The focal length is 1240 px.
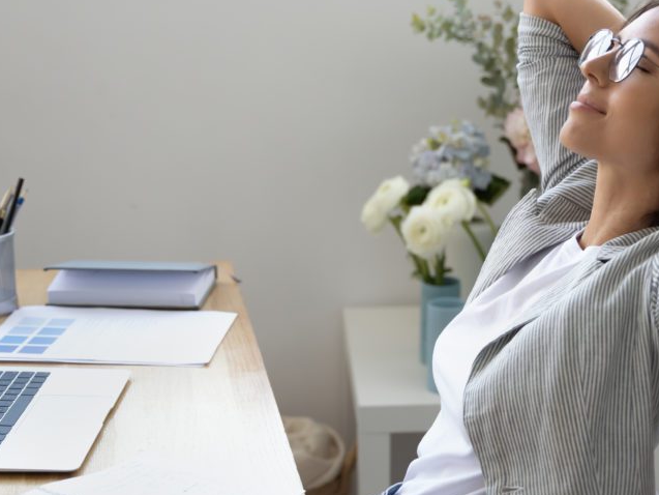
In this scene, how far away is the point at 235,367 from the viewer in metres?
1.53

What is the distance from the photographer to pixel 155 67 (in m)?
2.34

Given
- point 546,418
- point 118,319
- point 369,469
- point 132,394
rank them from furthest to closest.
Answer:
point 369,469
point 118,319
point 132,394
point 546,418

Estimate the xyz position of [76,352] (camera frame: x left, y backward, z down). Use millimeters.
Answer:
(314, -1571, 131)

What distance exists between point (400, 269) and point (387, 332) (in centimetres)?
18

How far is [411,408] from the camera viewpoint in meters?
2.04

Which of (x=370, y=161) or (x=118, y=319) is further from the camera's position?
(x=370, y=161)

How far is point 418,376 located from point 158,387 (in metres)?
0.78

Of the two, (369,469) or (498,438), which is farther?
(369,469)

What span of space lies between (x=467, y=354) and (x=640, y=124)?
0.96ft

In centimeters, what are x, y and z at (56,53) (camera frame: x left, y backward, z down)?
(49, -231, -35)

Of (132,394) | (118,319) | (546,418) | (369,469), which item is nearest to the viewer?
(546,418)

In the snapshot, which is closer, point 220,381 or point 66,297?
point 220,381

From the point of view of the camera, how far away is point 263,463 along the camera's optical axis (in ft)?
4.10

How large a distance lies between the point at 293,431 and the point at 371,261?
372mm

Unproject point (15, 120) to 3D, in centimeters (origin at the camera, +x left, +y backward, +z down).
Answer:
(57, -234, -23)

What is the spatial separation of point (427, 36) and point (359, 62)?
0.63 feet

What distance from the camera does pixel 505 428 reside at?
3.77 ft

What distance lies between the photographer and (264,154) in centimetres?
240

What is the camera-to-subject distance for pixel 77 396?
56.0 inches

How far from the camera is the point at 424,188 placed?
2.21m

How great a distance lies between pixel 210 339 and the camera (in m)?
1.63

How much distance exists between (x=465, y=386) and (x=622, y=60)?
0.35 m
